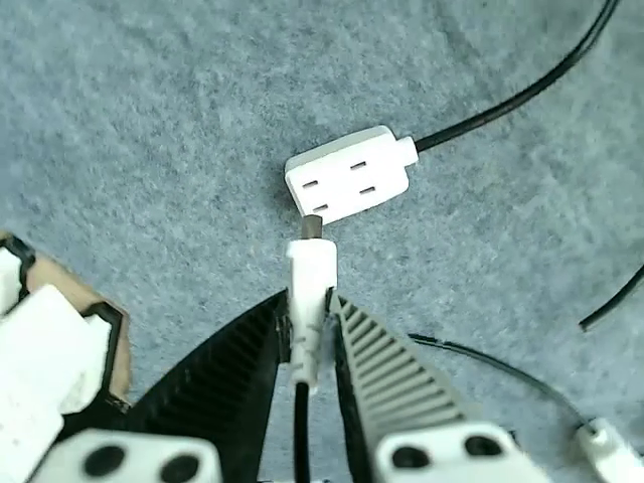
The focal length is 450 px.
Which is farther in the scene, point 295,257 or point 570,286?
point 570,286

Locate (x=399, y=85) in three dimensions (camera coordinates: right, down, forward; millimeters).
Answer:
(33, -67, 195)

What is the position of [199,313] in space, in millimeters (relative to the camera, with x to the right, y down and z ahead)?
(-66, 38, 245)

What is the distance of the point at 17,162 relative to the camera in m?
0.208

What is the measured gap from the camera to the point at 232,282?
0.776 ft

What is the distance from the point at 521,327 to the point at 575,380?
0.055 meters

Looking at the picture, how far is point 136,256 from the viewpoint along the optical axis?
0.228 metres

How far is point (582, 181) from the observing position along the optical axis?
216 mm

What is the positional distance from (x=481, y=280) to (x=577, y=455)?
0.512 ft

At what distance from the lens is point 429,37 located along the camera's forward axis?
188mm

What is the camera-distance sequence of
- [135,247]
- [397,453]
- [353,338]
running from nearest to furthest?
[397,453] → [353,338] → [135,247]

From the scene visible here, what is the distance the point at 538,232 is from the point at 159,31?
196 mm

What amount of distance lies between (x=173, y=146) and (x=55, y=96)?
0.171 ft

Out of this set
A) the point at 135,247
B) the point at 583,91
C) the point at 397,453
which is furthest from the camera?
the point at 135,247

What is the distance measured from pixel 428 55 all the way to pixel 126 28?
0.407 ft

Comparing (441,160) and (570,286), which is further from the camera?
(570,286)

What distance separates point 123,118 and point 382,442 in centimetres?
18.0

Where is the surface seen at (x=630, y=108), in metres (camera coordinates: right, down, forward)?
(0.137, -0.060, 0.201)

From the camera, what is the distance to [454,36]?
0.616 ft

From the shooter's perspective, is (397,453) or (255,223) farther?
(255,223)

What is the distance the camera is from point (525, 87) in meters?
0.197

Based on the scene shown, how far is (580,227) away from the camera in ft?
0.743

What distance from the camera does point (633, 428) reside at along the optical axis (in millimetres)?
287
